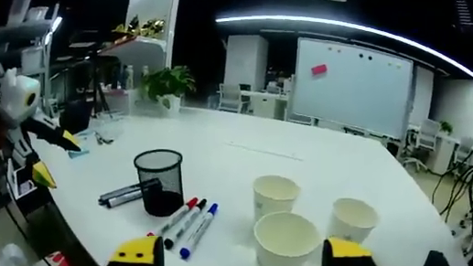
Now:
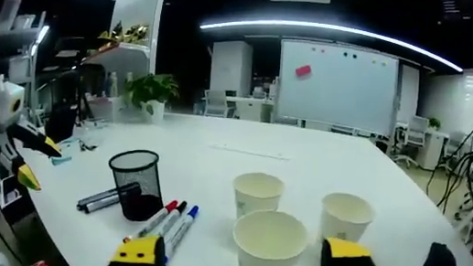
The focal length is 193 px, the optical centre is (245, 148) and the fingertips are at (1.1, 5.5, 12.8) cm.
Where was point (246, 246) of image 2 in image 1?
[265, 243]
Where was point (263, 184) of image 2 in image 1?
[279, 186]
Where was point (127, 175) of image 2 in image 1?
[152, 175]
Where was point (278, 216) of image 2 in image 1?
[294, 218]
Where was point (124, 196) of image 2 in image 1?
[146, 192]
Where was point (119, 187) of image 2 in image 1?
[141, 183]
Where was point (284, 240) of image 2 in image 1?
[297, 240]
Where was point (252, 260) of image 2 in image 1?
[269, 255]
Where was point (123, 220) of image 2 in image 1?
[146, 215]
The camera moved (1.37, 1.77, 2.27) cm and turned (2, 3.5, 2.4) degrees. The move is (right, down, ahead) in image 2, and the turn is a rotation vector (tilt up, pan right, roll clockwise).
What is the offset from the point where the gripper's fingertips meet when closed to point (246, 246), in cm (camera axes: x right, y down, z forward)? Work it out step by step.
Match in image 1: (265, 243)
Lens distortion: too large to triangulate
Depth by eye ≈ 19.2 cm
Right of the camera ≈ 0.1 cm
Down from the camera ≈ 10.7 cm
From the fingertips = (right, down, depth) - fingertips = (0.1, 10.7, 19.2) - (1.1, 5.5, 12.8) = (-1.0, 5.2, 6.4) cm
Between the fingers? no
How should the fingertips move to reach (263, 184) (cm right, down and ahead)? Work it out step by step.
Match in image 1: (279, 186)
Lens distortion: small
Without the rotation = (279, 186) rotated by (-2, -3.5, -2.4) degrees = (269, 191)
Shift in y = 191 - 184 = 7 px, too small to triangulate
Depth by eye ≈ 29.1 cm
Right of the camera = (x - centre x) × depth / focal length = (263 - 245) × 29.1 / 193 = 2.7 cm
Down from the camera = (y - centre y) × depth / focal length = (184 - 148) × 29.1 / 193 = 5.4 cm
From the fingertips = (right, down, depth) - fingertips = (2.7, 5.4, 29.1) - (1.1, 5.5, 12.8) = (1.6, -0.1, 16.3) cm
Between the fingers? no
